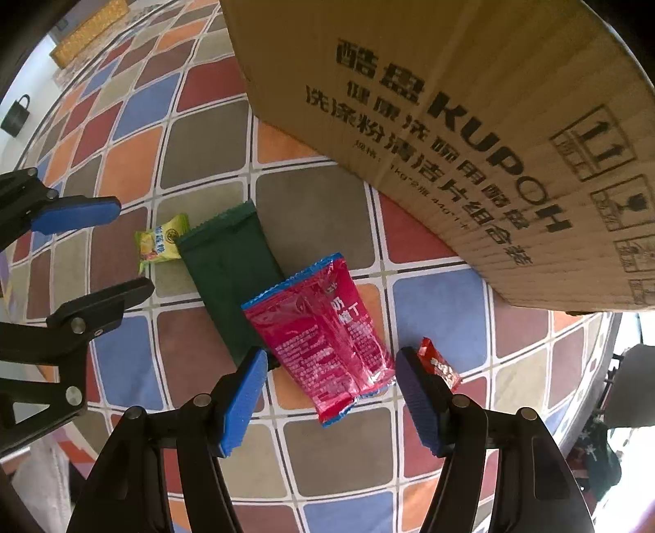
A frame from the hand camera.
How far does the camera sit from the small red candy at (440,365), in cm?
Close to 12.9 centimetres.
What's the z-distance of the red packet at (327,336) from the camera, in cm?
The red packet at (327,336) sits about 11.8 centimetres away.
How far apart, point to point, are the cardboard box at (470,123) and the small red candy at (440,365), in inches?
4.8 inches or so.
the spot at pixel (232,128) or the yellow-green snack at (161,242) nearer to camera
Going with the yellow-green snack at (161,242).
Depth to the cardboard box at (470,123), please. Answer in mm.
58 millimetres, roughly.
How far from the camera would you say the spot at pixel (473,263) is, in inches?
The spot at pixel (473,263) sits about 5.5 inches away.
